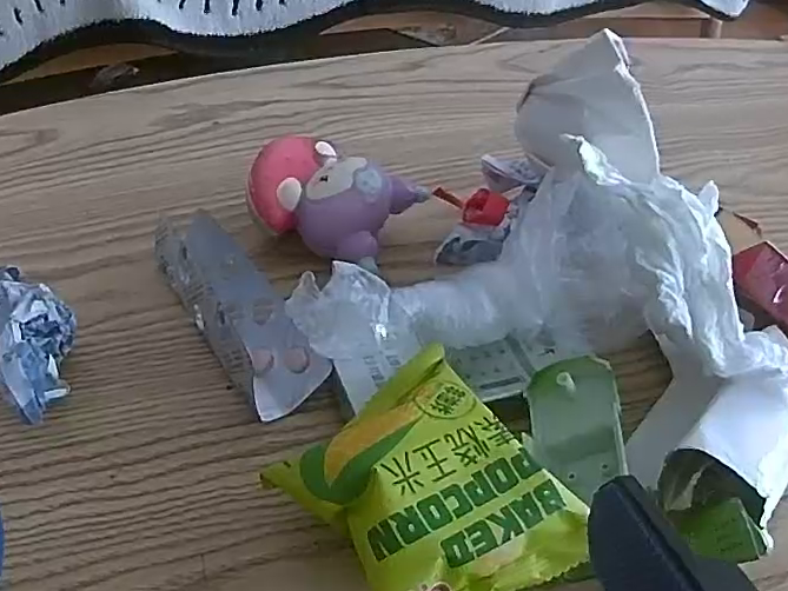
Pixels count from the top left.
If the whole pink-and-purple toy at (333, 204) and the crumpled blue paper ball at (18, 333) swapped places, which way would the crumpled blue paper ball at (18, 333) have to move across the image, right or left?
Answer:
right
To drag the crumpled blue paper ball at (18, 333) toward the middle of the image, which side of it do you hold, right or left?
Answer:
right
